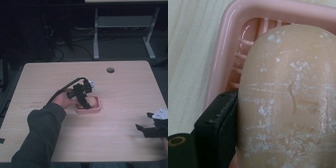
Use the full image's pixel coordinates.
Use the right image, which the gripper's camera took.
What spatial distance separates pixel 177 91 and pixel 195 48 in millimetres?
35

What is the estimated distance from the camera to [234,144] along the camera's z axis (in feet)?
0.277

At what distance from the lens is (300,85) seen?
2.87 inches

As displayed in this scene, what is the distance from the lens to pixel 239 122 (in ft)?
0.270

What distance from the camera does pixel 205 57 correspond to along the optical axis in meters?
0.150

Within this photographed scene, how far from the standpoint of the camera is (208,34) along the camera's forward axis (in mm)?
151

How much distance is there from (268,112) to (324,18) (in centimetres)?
7.4

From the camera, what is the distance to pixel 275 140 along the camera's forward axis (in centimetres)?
7.1

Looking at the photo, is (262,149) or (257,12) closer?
(262,149)

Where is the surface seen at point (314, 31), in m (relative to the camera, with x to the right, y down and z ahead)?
(0.027, -0.023, 0.082)

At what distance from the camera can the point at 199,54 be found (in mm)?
151

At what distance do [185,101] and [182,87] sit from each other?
11mm

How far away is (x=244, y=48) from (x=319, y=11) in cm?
5.2

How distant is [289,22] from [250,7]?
26 millimetres

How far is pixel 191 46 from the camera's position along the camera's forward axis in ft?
0.499

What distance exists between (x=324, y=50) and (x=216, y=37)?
95mm

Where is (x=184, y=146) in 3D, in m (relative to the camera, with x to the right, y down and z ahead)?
(-0.022, 0.020, 0.065)

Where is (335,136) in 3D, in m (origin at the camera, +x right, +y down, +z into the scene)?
(0.032, 0.020, 0.070)

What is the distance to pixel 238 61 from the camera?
129 mm

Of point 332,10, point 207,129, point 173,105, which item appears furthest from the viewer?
point 173,105

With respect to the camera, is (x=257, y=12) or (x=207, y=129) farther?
(x=257, y=12)

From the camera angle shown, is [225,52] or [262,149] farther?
[225,52]

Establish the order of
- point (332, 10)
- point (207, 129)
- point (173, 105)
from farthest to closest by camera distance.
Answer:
1. point (173, 105)
2. point (332, 10)
3. point (207, 129)
